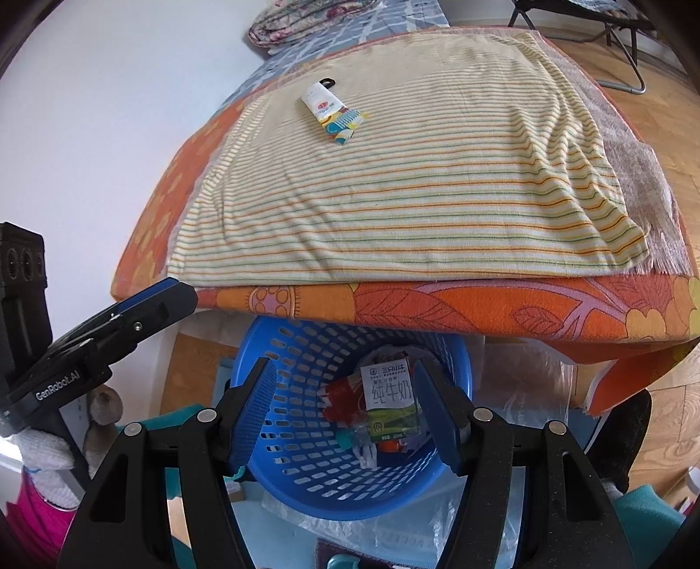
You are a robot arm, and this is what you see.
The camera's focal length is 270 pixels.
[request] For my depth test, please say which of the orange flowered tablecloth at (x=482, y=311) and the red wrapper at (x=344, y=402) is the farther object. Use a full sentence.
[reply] Of the orange flowered tablecloth at (x=482, y=311) and the red wrapper at (x=344, y=402), the one farther from the camera is the red wrapper.
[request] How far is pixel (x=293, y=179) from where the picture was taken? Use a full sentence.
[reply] The photo places pixel (x=293, y=179) at a depth of 10.4 inches.
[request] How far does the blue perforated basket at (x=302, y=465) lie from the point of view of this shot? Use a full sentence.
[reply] The blue perforated basket at (x=302, y=465) is at a depth of 10.3 inches.
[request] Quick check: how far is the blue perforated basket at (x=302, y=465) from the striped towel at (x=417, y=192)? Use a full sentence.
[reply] A straight line from the blue perforated basket at (x=302, y=465) to the striped towel at (x=417, y=192) would be 12.2 inches long.
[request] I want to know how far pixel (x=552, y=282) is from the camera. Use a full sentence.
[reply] The camera depth at pixel (x=552, y=282) is 5.3 inches.
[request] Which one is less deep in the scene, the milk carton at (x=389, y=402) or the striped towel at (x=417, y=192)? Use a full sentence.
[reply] Comparing the milk carton at (x=389, y=402) with the striped towel at (x=417, y=192), the nearer to the camera is the striped towel.
